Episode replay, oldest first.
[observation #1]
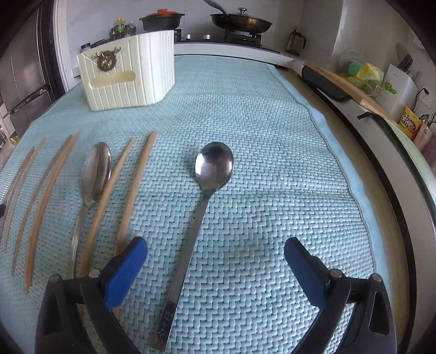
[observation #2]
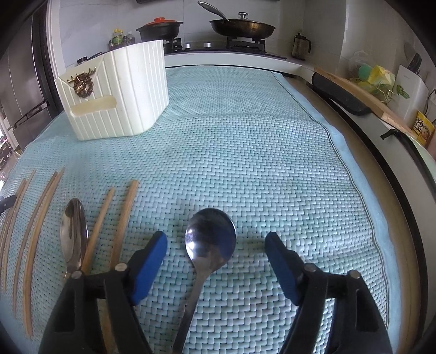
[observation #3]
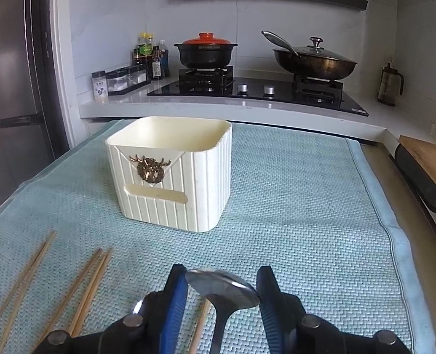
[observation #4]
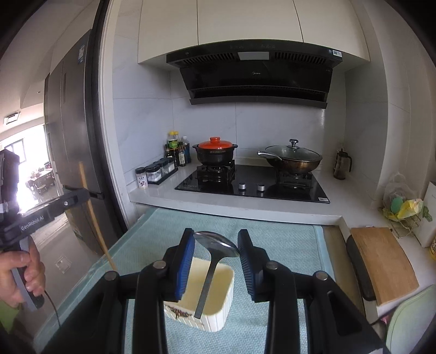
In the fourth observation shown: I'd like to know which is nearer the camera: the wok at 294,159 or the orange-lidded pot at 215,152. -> The wok
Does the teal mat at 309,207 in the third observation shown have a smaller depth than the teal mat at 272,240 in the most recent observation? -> Yes
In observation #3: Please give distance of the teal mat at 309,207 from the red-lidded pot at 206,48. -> 732 millimeters
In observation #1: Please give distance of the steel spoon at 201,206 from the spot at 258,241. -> 55 millimeters
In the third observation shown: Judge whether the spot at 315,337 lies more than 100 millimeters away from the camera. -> No
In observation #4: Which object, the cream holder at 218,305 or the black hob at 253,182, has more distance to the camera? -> The black hob
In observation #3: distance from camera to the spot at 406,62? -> 822 millimeters
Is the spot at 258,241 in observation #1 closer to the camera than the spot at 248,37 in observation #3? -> Yes
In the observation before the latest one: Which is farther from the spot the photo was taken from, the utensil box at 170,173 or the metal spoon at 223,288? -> The utensil box
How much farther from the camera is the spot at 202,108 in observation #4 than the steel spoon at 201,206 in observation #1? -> 951 millimeters
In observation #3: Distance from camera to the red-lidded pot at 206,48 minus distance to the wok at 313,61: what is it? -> 122 millimeters
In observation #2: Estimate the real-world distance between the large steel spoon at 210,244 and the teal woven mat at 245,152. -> 118 millimeters
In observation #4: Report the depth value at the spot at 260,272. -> 71 millimeters
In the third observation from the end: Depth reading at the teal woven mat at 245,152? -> 187 millimeters
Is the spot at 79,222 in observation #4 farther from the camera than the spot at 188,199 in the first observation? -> Yes
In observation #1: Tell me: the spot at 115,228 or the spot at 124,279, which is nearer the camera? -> The spot at 124,279
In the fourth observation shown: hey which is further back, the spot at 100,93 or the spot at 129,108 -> The spot at 129,108
